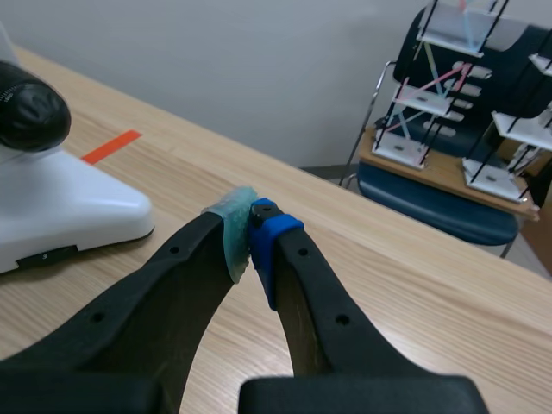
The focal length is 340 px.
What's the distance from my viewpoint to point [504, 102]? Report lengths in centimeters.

Approximately 104.7 cm

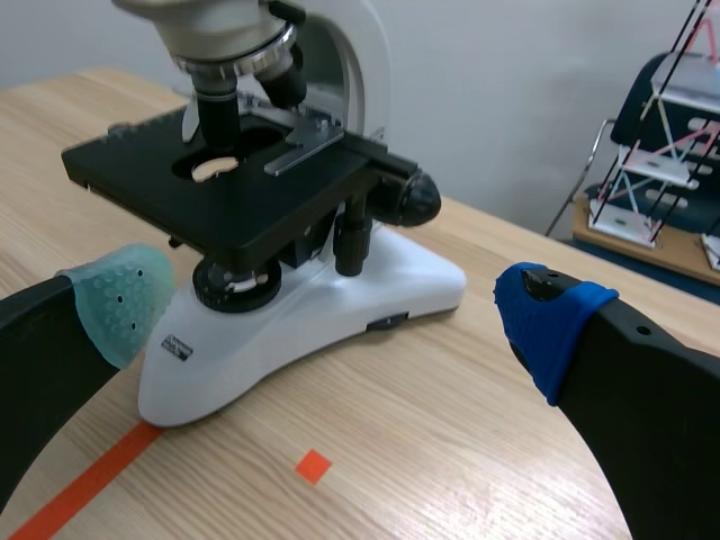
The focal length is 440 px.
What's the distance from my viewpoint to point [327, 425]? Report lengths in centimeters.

Approximately 33.7 cm

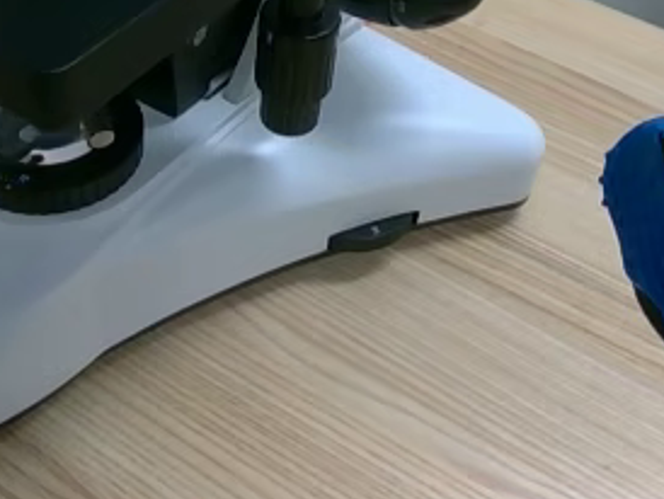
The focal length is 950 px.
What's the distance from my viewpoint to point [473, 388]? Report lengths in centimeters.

Approximately 37.9 cm

